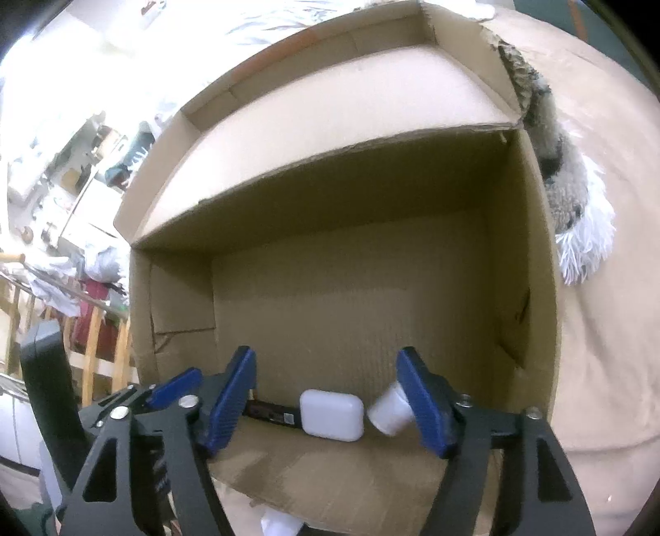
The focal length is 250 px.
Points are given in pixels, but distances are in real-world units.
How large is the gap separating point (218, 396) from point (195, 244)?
165 millimetres

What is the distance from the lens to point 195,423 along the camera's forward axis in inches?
2.60

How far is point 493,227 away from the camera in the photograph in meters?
0.133

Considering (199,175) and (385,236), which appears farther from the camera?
(385,236)

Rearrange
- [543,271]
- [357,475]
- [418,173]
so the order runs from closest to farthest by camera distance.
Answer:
[543,271] → [418,173] → [357,475]

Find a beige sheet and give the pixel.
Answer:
[610,330]

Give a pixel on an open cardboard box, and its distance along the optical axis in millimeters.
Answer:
[531, 289], 79 millimeters

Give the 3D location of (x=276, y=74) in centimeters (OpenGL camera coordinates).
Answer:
(-5.2, 21.2, -18.4)

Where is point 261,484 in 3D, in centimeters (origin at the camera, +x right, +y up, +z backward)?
(-4.5, -13.4, -12.8)

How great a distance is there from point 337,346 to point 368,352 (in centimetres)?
2.6

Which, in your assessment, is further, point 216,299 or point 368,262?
point 216,299

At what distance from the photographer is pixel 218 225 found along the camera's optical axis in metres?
0.161

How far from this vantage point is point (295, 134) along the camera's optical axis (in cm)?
11.3

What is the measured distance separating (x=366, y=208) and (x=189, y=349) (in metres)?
0.217

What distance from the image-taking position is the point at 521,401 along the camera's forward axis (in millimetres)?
85

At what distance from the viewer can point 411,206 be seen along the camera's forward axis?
5.91 inches

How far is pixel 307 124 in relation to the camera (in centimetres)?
11.4

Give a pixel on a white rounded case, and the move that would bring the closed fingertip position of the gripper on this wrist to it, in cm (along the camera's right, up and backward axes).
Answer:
[331, 415], offset (0.2, -6.5, -5.2)

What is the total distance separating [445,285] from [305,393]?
0.453 feet

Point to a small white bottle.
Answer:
(389,410)

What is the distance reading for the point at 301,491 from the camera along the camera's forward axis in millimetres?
122
